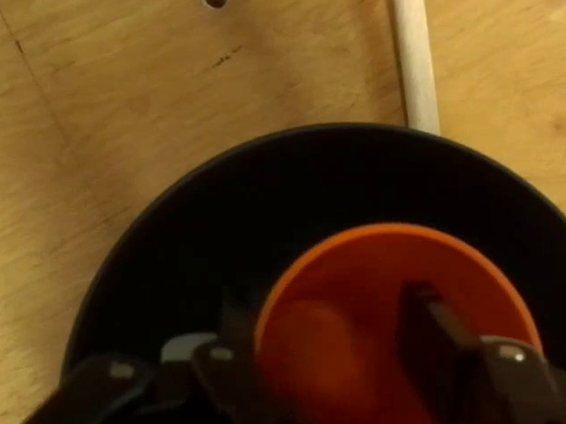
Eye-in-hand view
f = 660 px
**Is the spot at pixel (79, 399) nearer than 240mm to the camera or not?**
yes

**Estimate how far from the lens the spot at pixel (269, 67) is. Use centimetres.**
Somewhere near 26.9cm.

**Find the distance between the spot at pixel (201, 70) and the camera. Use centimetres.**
That's 26.4cm.

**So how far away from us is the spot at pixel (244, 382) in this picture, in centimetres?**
11.1cm.

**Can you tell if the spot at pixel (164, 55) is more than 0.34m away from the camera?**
no

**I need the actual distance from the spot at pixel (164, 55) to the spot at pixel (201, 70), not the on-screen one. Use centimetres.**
Roughly 1.6cm in a straight line.

